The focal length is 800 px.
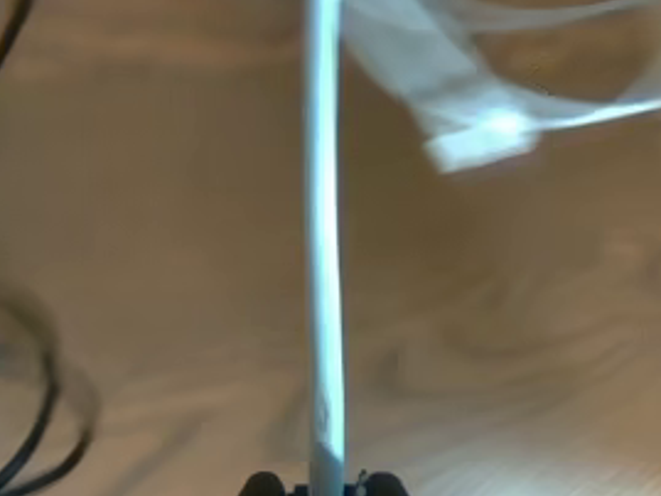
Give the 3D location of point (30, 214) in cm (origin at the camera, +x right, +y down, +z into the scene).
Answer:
(-13.6, -1.5, 36.0)

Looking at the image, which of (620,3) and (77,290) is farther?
(620,3)

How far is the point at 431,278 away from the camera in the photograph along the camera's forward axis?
55.4cm

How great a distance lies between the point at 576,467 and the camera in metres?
0.66

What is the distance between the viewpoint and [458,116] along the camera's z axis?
0.60m

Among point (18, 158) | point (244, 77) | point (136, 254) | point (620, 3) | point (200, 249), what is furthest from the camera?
point (620, 3)

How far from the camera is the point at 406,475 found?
0.52m

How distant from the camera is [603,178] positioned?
74.4 cm

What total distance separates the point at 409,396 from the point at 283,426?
10.8 cm

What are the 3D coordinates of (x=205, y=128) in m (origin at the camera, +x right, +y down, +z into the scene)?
(-0.068, -0.065, 0.433)

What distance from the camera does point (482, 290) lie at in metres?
0.59

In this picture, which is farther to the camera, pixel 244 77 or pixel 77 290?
pixel 244 77

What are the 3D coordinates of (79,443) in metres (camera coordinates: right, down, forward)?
(-0.115, 0.089, 0.365)

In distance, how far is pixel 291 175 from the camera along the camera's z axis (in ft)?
1.56

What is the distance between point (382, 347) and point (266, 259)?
0.349 feet

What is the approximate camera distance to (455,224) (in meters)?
0.58

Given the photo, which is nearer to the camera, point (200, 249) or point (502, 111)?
point (200, 249)

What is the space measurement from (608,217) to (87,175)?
520mm

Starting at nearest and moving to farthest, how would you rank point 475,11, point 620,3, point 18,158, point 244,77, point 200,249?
point 18,158 < point 200,249 < point 244,77 < point 475,11 < point 620,3

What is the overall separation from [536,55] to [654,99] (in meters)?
0.23

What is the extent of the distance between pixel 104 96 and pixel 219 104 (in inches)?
2.80

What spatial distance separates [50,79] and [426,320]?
0.29 m

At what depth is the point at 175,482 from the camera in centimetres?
39.8
